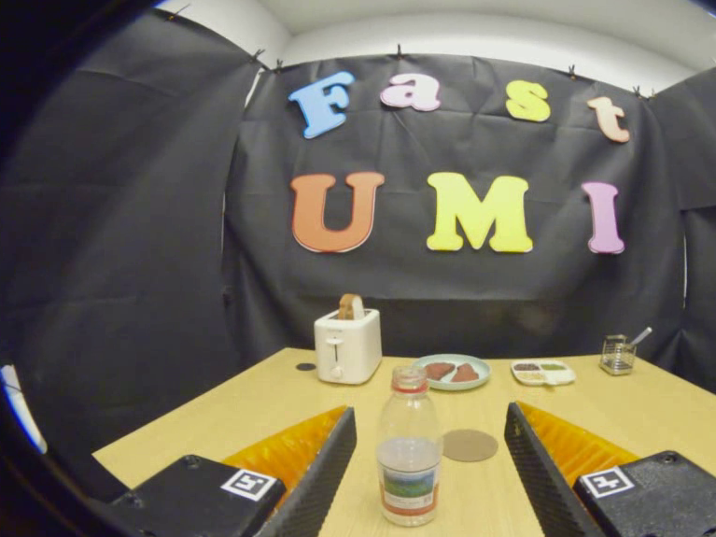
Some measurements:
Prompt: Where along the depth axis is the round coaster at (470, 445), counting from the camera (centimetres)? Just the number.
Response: 35.3

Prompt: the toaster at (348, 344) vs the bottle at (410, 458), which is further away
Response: toaster

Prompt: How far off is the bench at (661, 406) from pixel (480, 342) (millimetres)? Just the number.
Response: 590

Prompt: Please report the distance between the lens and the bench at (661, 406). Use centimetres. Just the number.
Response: 31.5

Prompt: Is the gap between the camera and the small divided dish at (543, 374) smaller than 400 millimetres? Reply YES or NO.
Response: NO

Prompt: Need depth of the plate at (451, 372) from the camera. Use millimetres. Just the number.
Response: 659

